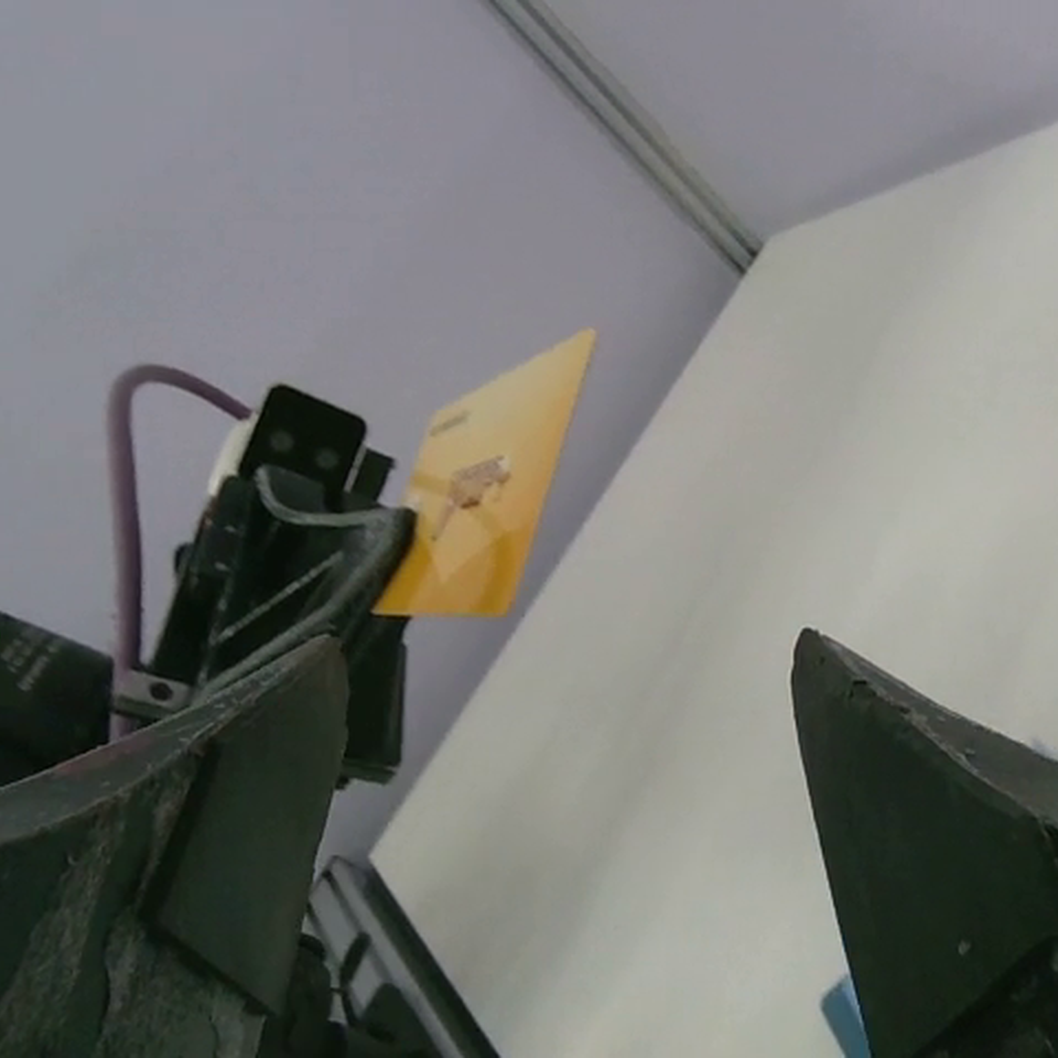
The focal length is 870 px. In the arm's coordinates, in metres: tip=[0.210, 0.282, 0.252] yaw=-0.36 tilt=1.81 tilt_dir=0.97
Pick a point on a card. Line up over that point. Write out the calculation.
Card: pixel (486, 468)
Where the gripper would land: (573, 653)
Gap right in the image ≈ -0.002 m
Gap up in the image ≈ 0.039 m
Image right, in the arm's axes = (cos(yaw), sin(yaw)) = (cos(-0.36), sin(-0.36)) = (0.936, -0.352)
Image up, in the arm's axes = (-sin(yaw), cos(yaw)) = (0.352, 0.936)
Move = gap right * image right + gap up * image up = -0.002 * (0.936, -0.352) + 0.039 * (0.352, 0.936) = (0.012, 0.037) m
Target = tip + move = (0.210, 0.282) + (0.012, 0.037) = (0.222, 0.319) m
Distance to move = sqrt(0.012^2 + 0.037^2) = 0.039 m
Lined up already (within 0.02 m)? 0.039 >= 0.02, so no
